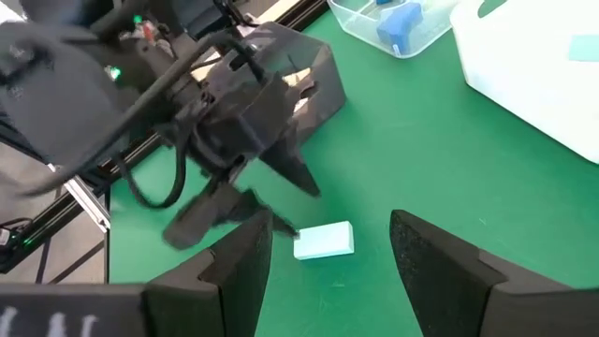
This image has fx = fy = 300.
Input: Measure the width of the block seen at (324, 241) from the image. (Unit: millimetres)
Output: 32 mm.
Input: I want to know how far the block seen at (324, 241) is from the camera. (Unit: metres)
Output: 0.311 m.
